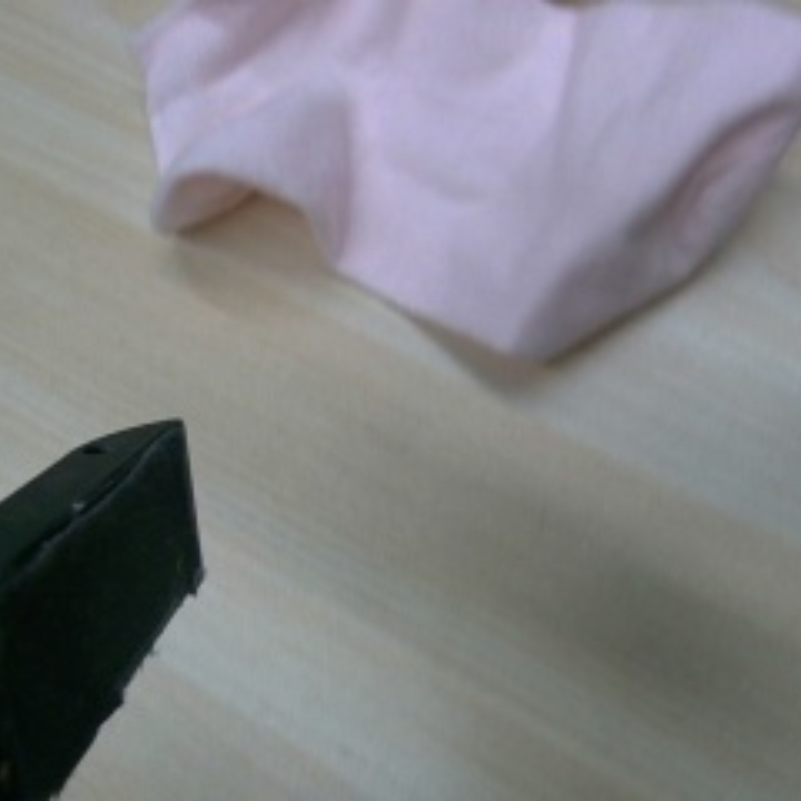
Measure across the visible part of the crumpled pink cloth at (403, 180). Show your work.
Physical span ≈ 13.6 cm
Edge pixels: (158, 180), (765, 180)
Apparent span = 765 − 158 = 607 px
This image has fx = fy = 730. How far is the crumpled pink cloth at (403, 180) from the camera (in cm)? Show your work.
Depth = focal length × physical span / apparent span = 730 × 13.6 / 607 = 16.4 cm
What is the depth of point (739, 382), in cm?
15.2
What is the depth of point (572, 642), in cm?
14.2
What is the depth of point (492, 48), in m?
0.18
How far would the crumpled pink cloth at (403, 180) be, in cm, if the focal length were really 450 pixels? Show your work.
Depth = focal length × physical span / apparent span = 450 × 13.6 / 607 = 10.1 cm
